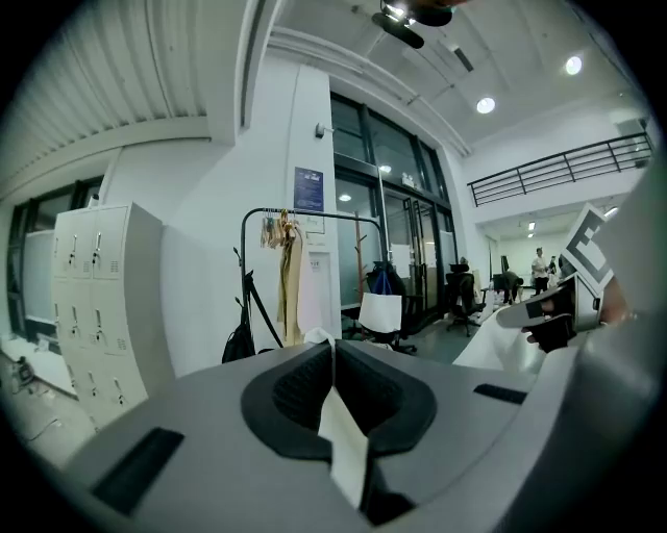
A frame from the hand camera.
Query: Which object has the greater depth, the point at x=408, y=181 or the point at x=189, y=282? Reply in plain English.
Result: Of the point at x=408, y=181 and the point at x=189, y=282, the more distant from the viewpoint is the point at x=408, y=181.
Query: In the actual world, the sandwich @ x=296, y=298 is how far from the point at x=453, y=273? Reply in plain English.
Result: There isn't a sandwich in this view.
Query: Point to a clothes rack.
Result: x=300, y=274
